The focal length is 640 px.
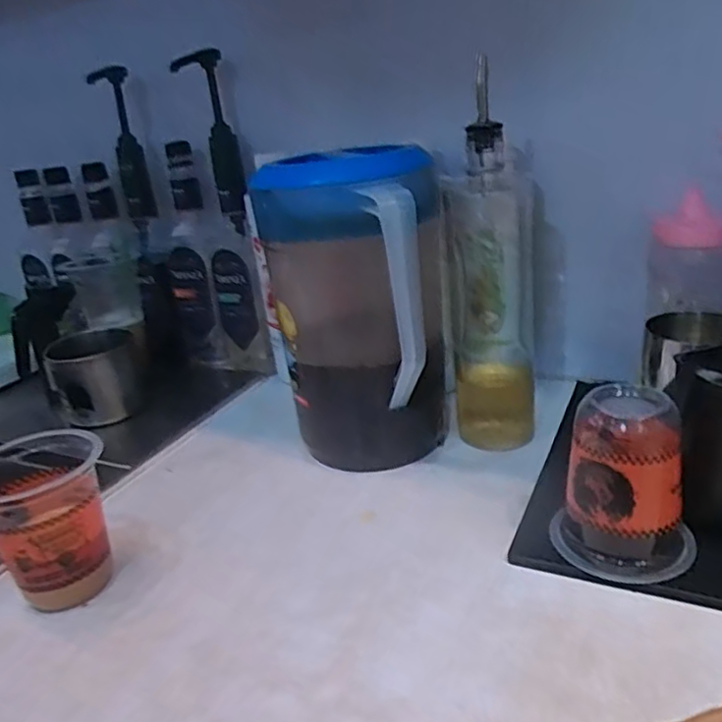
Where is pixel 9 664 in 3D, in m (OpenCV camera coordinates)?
(-0.222, 0.192, 0.402)

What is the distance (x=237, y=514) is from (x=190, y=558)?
1.99 inches

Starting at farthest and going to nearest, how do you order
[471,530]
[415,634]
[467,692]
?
[471,530] > [415,634] > [467,692]

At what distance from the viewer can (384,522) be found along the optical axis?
49.5 centimetres

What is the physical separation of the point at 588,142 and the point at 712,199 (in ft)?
0.403

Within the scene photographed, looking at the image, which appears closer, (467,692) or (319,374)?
(467,692)

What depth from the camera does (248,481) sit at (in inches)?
22.10

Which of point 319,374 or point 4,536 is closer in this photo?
point 4,536

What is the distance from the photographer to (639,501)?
0.394 metres

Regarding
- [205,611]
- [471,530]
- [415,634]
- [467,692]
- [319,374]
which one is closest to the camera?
[467,692]

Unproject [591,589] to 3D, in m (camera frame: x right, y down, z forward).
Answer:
(0.146, 0.145, 0.402)

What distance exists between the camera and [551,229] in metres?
0.638

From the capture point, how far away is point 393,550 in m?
0.457

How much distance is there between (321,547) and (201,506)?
123mm

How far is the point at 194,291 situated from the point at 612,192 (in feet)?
1.662

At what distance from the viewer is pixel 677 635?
367 mm

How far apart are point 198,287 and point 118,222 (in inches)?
6.52

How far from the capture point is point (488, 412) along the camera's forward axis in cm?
59.4

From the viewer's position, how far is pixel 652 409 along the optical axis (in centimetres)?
39.8

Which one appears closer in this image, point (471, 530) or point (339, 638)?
point (339, 638)

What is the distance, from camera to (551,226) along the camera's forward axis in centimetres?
63.8

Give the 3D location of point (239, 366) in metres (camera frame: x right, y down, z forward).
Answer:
(-0.155, 0.008, 0.809)

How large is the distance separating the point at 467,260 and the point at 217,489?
300 millimetres
